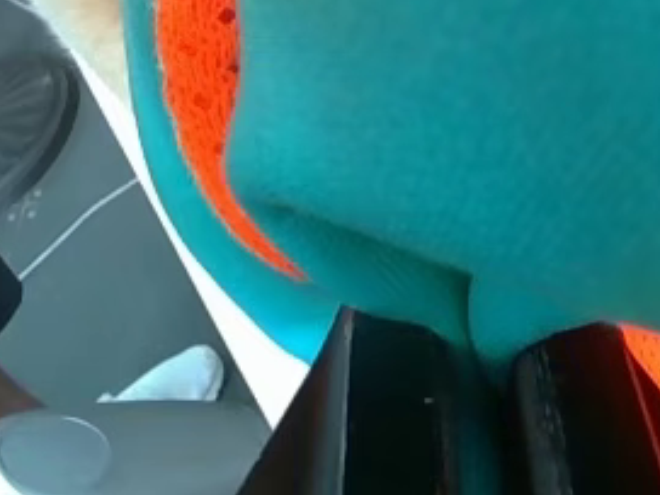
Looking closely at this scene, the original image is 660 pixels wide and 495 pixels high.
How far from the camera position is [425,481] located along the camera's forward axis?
0.063 metres

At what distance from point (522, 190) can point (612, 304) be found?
0.011 metres

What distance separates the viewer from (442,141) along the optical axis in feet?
0.210

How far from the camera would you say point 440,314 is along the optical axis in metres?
0.070

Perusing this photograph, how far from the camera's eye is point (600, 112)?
2.35 inches

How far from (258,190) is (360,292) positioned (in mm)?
10

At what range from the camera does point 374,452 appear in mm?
64

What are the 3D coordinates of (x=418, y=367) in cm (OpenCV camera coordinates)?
(0.6, 0.8, 6.7)

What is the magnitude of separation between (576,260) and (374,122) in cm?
1.7

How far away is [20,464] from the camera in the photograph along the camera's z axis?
1.399 feet

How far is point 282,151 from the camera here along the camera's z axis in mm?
68

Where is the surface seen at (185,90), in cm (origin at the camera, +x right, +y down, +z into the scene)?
(-1.2, -1.4, 8.5)

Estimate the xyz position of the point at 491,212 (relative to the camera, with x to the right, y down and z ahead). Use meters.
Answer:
(0.011, -0.002, 0.065)

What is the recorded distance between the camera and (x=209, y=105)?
0.274ft

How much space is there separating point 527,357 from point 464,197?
0.50 inches

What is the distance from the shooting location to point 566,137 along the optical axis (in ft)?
0.200
